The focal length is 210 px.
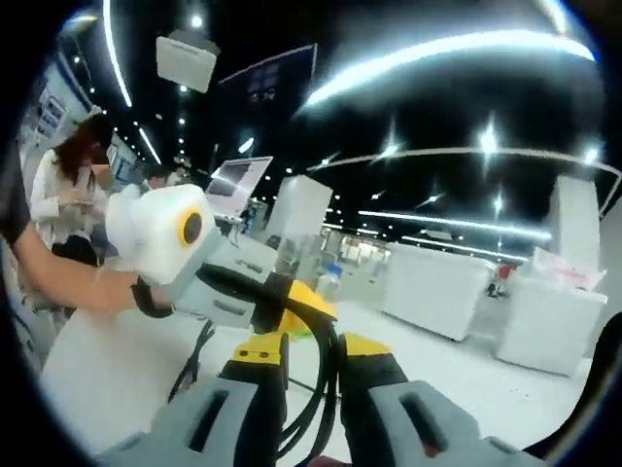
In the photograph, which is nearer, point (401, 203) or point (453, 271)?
point (453, 271)

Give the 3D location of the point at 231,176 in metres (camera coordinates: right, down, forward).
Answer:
(-0.356, -0.233, 0.757)

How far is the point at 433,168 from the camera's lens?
10.577 feet

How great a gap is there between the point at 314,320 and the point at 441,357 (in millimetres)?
443

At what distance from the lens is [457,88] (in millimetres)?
1494

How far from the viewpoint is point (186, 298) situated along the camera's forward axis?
128 mm

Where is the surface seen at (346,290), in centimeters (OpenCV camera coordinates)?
(39.9, 84.5, 300.2)

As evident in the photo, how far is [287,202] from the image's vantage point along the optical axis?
15.816 ft

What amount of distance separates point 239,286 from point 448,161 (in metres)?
3.753

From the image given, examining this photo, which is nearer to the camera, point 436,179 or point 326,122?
point 326,122

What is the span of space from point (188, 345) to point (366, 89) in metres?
2.951

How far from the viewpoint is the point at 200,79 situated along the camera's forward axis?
1.780 m

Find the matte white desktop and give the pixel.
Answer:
(87, 376)

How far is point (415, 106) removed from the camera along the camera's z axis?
2106 millimetres

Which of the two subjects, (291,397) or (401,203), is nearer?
(291,397)

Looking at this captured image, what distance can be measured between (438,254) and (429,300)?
158mm

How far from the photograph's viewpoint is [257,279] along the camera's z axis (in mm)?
166

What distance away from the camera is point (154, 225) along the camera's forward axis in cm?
9.9
